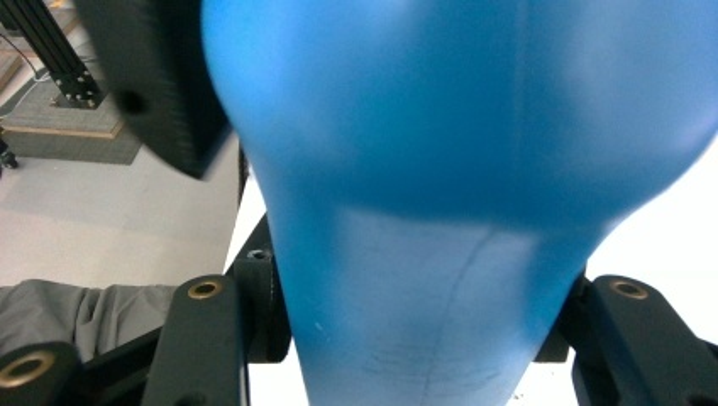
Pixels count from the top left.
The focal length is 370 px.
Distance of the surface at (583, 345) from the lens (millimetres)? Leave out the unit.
72
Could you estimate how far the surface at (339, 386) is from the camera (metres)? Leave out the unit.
0.080
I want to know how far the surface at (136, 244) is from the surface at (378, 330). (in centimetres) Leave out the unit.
121.9
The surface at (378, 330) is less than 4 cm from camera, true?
No
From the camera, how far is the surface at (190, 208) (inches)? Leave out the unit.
45.5
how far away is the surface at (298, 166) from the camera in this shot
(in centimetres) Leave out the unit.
4.3
